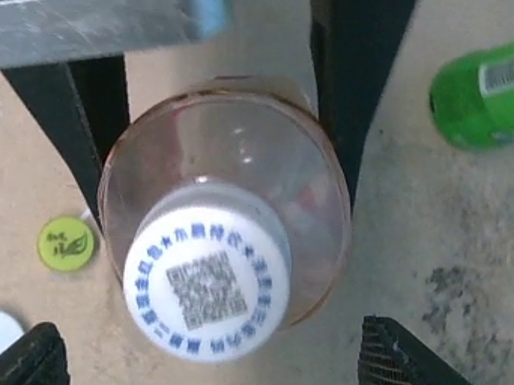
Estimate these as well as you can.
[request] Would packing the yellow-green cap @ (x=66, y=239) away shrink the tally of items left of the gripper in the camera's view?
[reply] Yes.
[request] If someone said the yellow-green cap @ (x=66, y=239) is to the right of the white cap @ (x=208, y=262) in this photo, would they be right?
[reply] No.
